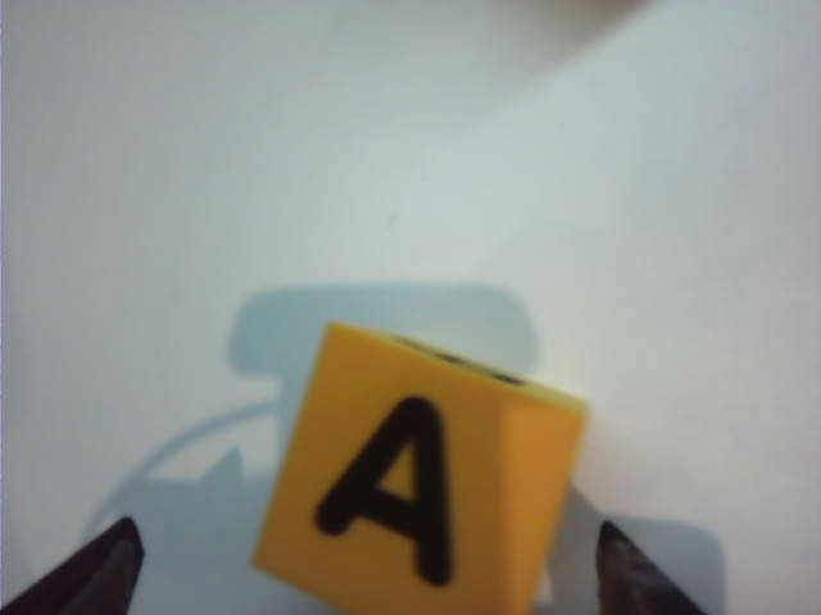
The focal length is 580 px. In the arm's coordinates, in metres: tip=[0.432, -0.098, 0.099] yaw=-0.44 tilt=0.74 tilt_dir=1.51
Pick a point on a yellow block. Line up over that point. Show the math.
Yellow block: at (417, 492)
Spot straight below the gripper: (375, 536)
Error right in the image: about 0.008 m
Error up in the image: about 0.007 m
Image right, in the arm's axes = (cos(yaw), sin(yaw)) = (cos(-0.44), sin(-0.44)) = (0.905, -0.426)
Image up, in the arm's axes = (-sin(yaw), cos(yaw)) = (0.426, 0.905)
Move = error right * image right + error up * image up = 0.008 * (0.905, -0.426) + 0.007 * (0.426, 0.905) = (0.010, 0.003) m
Target = tip + move = (0.432, -0.098) + (0.010, 0.003) = (0.442, -0.095) m
Distance to move = sqrt(0.010^2 + 0.003^2) = 0.010 m
Already lined up (within 0.02 m)? 0.010 < 0.02, so yes
